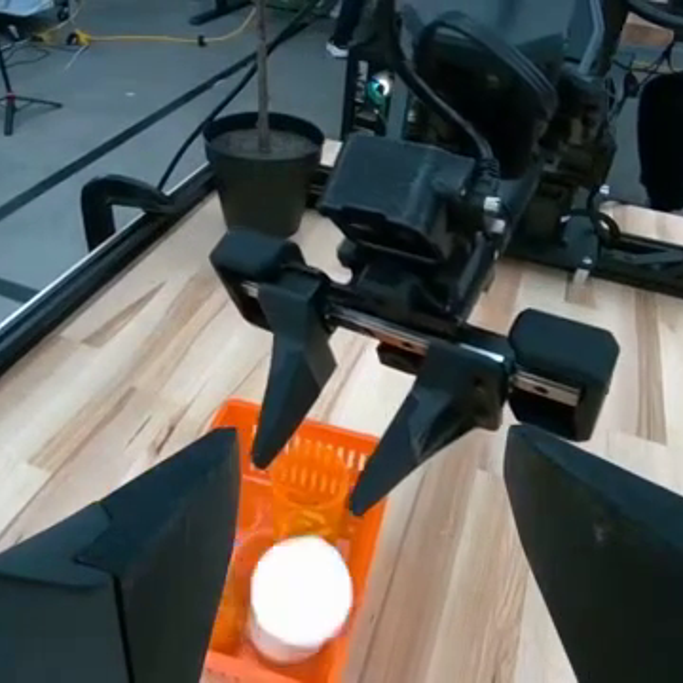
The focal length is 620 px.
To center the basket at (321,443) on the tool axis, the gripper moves 1 centimeter to the left and 13 centimeters down.
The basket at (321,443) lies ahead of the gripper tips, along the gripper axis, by 24 centimeters.
